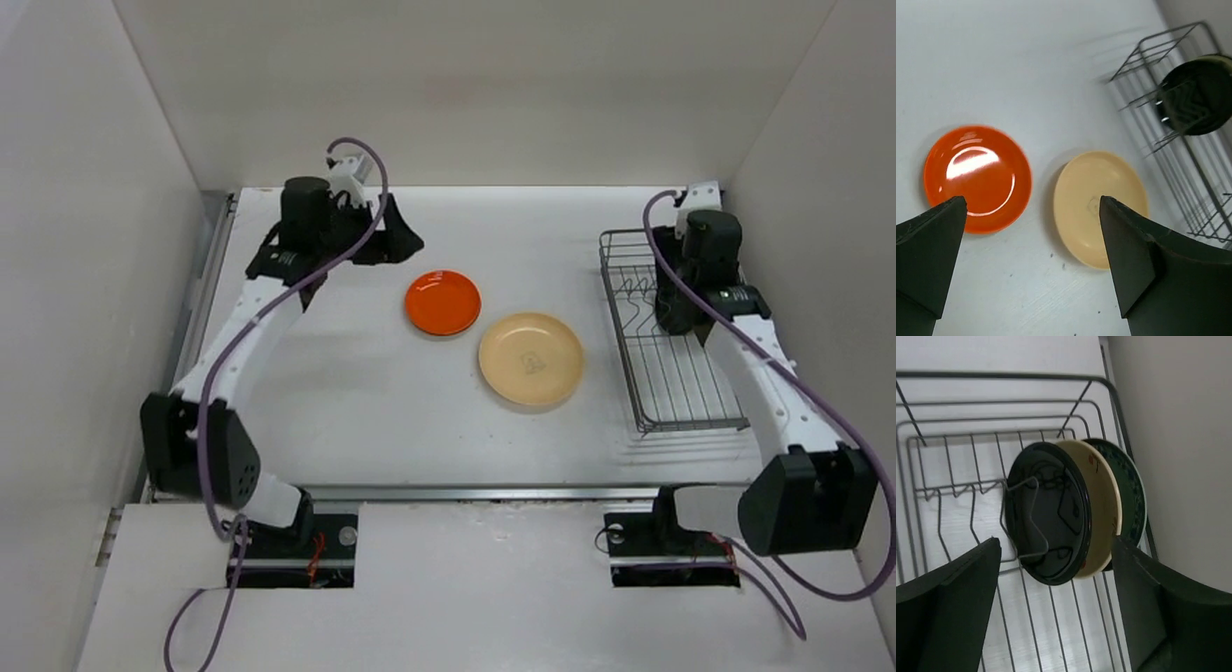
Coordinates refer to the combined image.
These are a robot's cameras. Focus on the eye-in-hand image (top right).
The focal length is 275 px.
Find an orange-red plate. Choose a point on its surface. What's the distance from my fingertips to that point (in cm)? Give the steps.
Where the fingertips would meet: at (1030, 201), depth ~ 14.9 cm
Orange-red plate: at (977, 178), depth ~ 38.9 cm
Forward = object depth - fingertip depth = 38.9 - 14.9 = 24.0 cm
Right of the fingertips ~ -8.5 cm
Down from the fingertips ~ -0.8 cm
Total distance = sqrt(forward**2 + right**2 + down**2) = sqrt(24.0**2 + (-8.5)**2 + (-0.8)**2) = 25.5 cm
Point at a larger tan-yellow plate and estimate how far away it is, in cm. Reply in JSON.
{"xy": [1080, 203], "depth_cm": 46.1}
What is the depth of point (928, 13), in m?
0.413
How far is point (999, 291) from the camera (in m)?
0.374
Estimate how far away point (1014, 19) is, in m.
0.485
